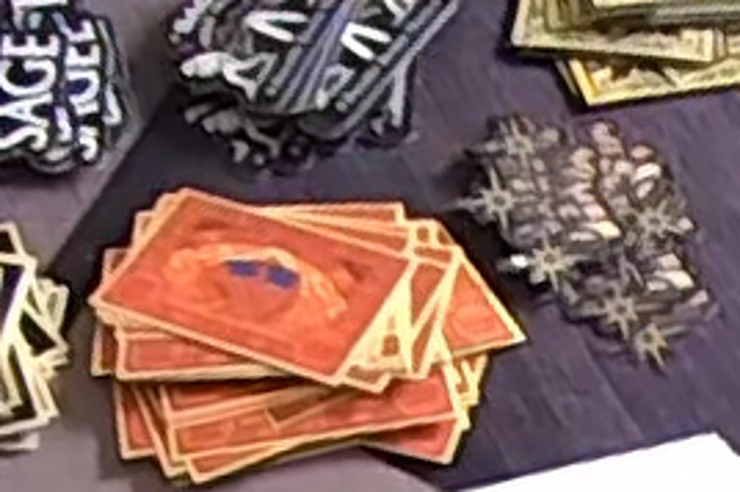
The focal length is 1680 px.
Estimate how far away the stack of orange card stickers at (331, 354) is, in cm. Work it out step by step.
Opposite edges: (91, 338), (524, 338)
Actual size ≈ 12.4 cm
Size in pixels = 524 − 91 = 433 px
Depth = focal length × actual size / size in pixels = 1680 × 12.4 / 433 = 48.1 cm
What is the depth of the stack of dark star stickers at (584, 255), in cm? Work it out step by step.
Opposite edges: (469, 148), (711, 311)
Actual size ≈ 8.9 cm
Size in pixels = √((711 − 469)² + (311 − 148)²) = 292 px
Depth = focal length × actual size / size in pixels = 1680 × 8.9 / 292 = 51.2 cm
